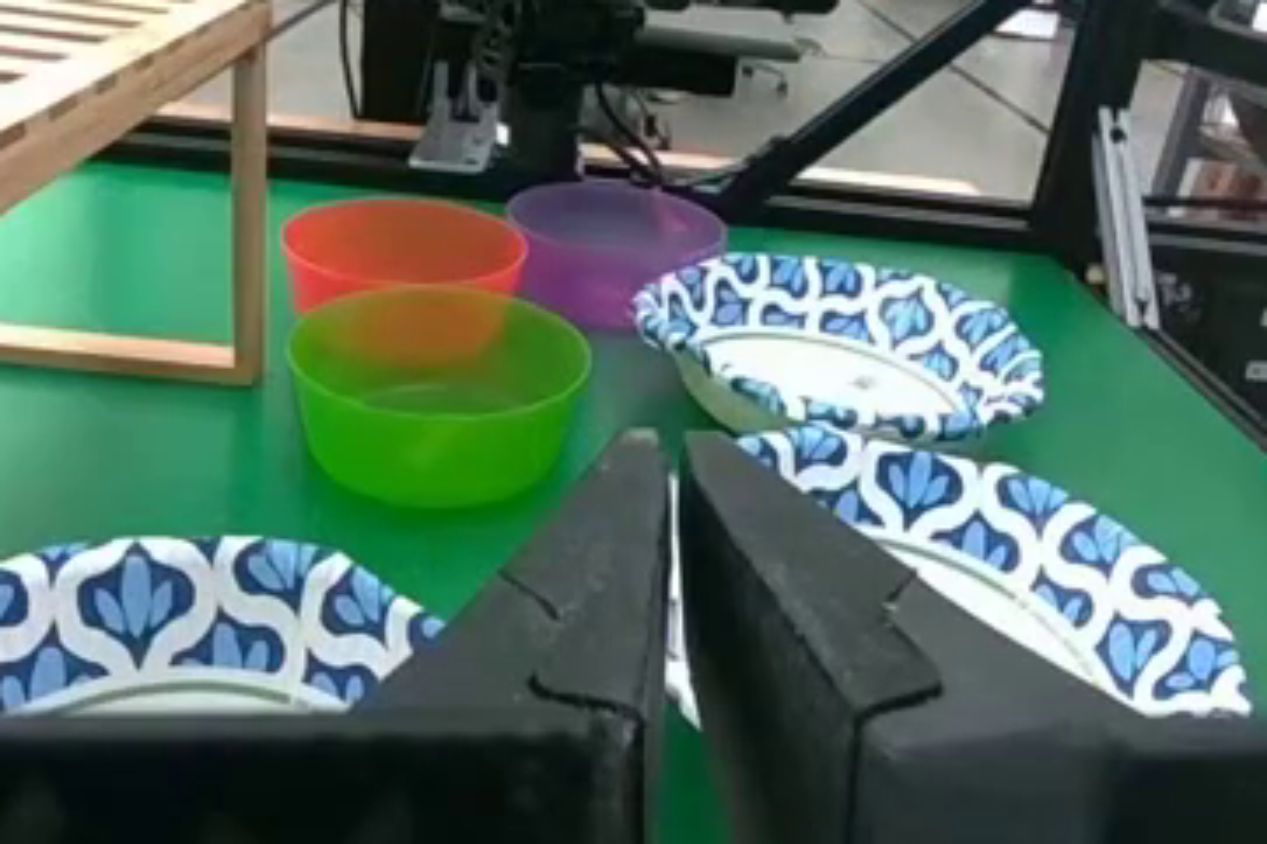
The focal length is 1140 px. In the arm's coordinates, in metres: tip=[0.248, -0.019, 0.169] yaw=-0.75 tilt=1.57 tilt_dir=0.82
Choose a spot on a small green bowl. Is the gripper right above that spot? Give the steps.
Small green bowl: at (439, 369)
Where the gripper would land: below the image
Offset right in the image ≈ -0.051 m
Offset up in the image ≈ 0.361 m
Image right, in the arm's axes = (cos(yaw), sin(yaw)) = (cos(-0.75), sin(-0.75)) = (0.732, -0.682)
Image up, in the arm's axes = (-sin(yaw), cos(yaw)) = (0.682, 0.732)
Move = offset right × image right + offset up × image up = -0.051 × (0.732, -0.682) + 0.361 × (0.682, 0.732) = (0.209, 0.299) m
New position = tip + move = (0.248, -0.019) + (0.209, 0.299) = (0.457, 0.280) m
Distance to move = √(0.209² + 0.299²) = 0.365 m
Lined up (within 0.02 m)? 0.365 ≥ 0.02, so no
